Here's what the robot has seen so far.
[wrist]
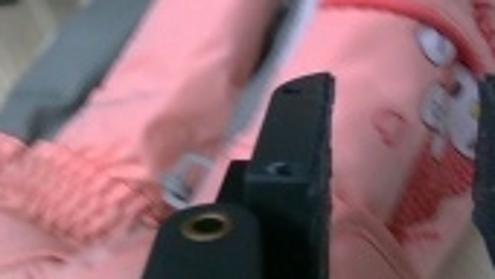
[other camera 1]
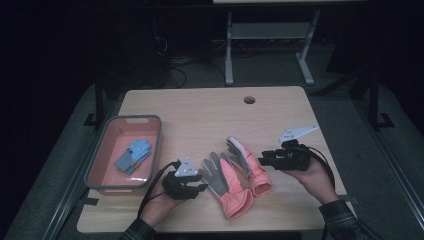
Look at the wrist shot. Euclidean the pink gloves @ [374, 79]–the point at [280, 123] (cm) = 7.2
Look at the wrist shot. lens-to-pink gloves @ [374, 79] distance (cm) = 15.2
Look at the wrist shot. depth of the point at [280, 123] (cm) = 8.6
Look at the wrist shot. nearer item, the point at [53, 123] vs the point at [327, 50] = point at [327, 50]
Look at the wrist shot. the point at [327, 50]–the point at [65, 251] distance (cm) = 8.7
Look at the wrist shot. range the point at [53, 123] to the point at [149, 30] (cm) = 4.2
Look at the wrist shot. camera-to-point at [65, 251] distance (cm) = 17.8
